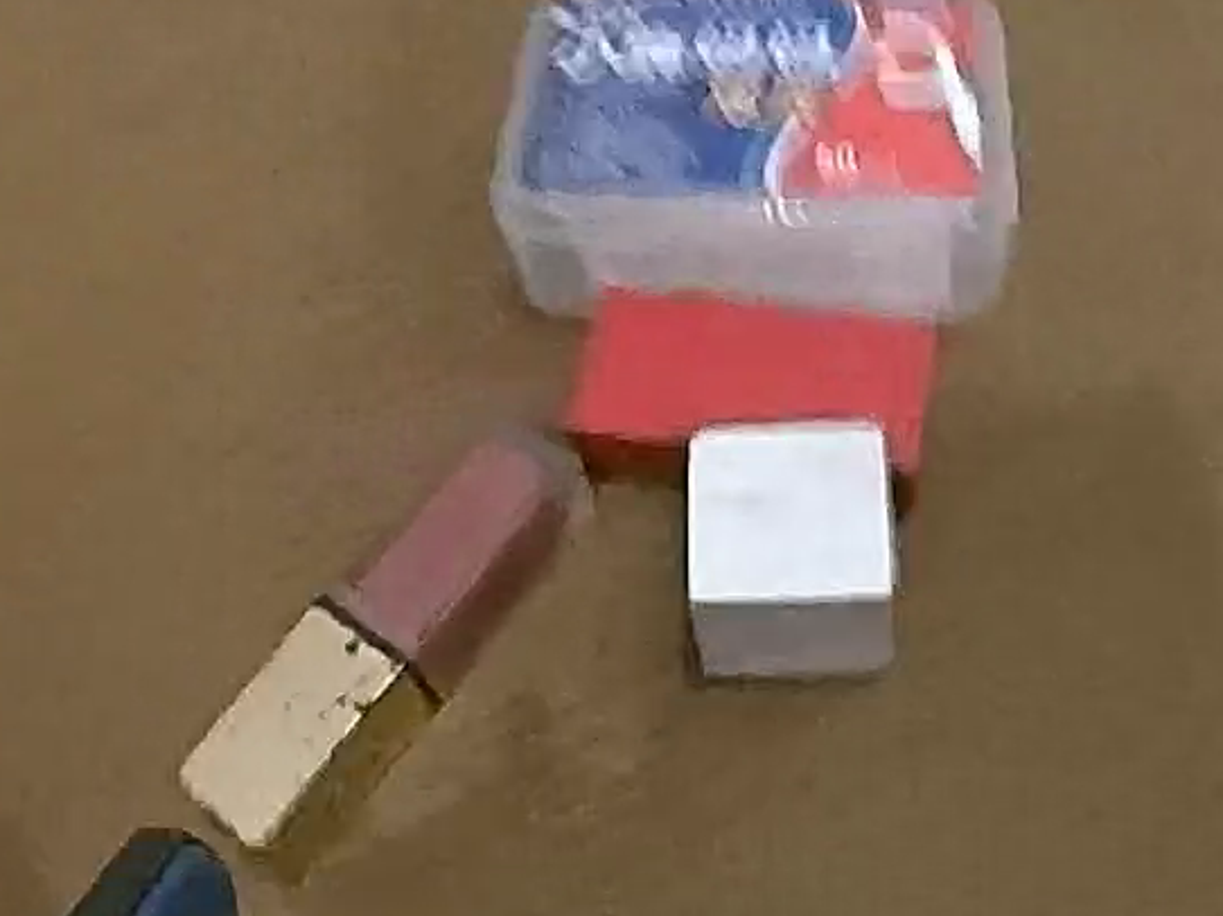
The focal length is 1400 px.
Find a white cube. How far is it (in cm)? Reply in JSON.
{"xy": [784, 497], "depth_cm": 22.1}
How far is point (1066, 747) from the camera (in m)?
0.224
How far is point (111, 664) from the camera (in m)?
0.239
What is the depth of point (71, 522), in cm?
25.5
